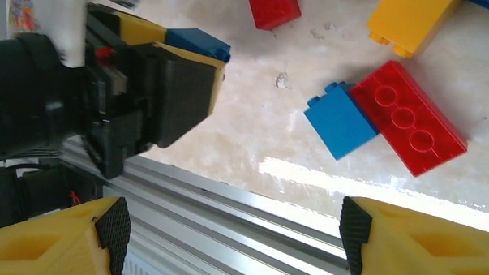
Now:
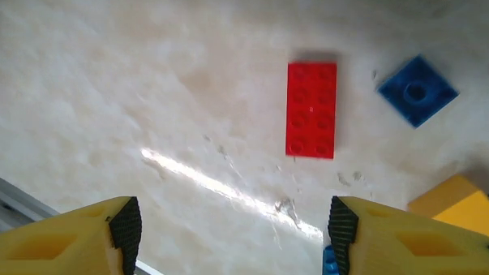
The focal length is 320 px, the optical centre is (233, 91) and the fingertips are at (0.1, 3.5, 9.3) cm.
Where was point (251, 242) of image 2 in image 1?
[265, 125]
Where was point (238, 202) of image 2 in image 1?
[246, 93]
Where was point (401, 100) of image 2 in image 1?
out of view
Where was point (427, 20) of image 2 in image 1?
out of view
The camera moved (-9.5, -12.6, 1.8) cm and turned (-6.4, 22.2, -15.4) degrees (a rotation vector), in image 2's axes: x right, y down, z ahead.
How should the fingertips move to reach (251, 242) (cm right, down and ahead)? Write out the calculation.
Match in image 1: (265, 125)
Lens distortion: small
Corrected for the turn = (265, 125) rotated by (6.4, -22.2, 15.4) degrees = (134, 80)
Disparity in y = 80 - 242 = -162 px
Pixels from centre = 80 - 91 = -11 px
Depth = (focal length * move down - pixels from centre * move ahead) / disparity = (320 * (-12.6) - (-11) * 1.8) / (-162) = (-4032 - (-19.8)) / (-162) = -4012.2 / (-162) = 24.8 cm
Right of the camera = (x - centre x) * depth / focal length = (251 - 233) * 24.8 / 320 = 1.4 cm
Down from the camera = (y - centre y) * depth / focal length = (242 - 91) * 24.8 / 320 = 11.7 cm
From the fingertips = (right, down, depth) - fingertips = (1.4, 11.7, 24.8) - (0.1, 3.5, 9.3) = (1.3, 8.2, 15.5) cm
Is that point where the fingertips would close? no
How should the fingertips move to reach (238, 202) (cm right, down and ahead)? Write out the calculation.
Match in image 1: (246, 93)
Lens distortion: small
Corrected for the turn = (246, 93) rotated by (6.4, -22.2, 15.4) degrees = (123, 42)
Disparity in y = 42 - 202 = -160 px
Pixels from centre = 42 - 91 = -49 px
Depth = (focal length * move down - pixels from centre * move ahead) / disparity = (320 * (-12.6) - (-49) * 1.8) / (-160) = (-4032 - (-88.2)) / (-160) = -3943.8 / (-160) = 24.6 cm
Right of the camera = (x - centre x) * depth / focal length = (238 - 233) * 24.6 / 320 = 0.4 cm
Down from the camera = (y - centre y) * depth / focal length = (202 - 91) * 24.6 / 320 = 8.5 cm
From the fingertips = (right, down, depth) - fingertips = (0.4, 8.5, 24.6) - (0.1, 3.5, 9.3) = (0.3, 5.0, 15.3) cm
Is that point where the fingertips would close? no
